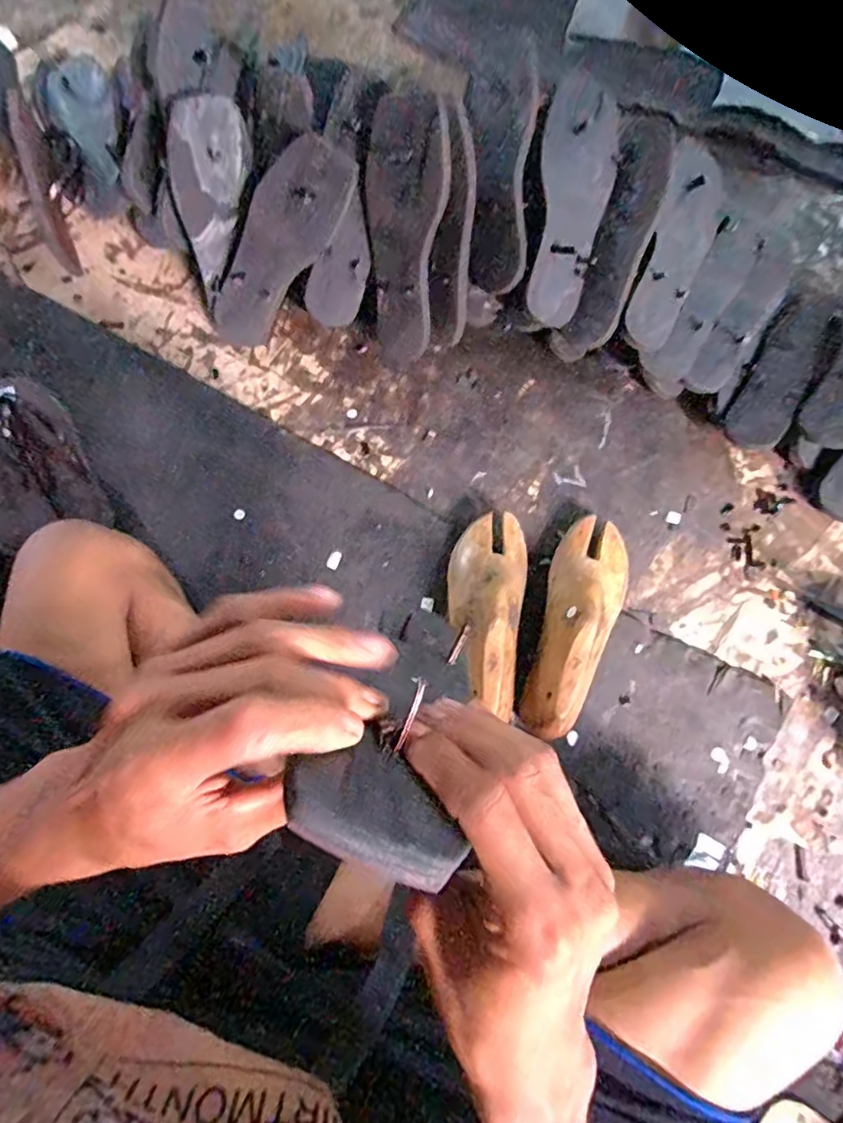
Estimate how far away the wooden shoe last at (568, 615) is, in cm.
54.7
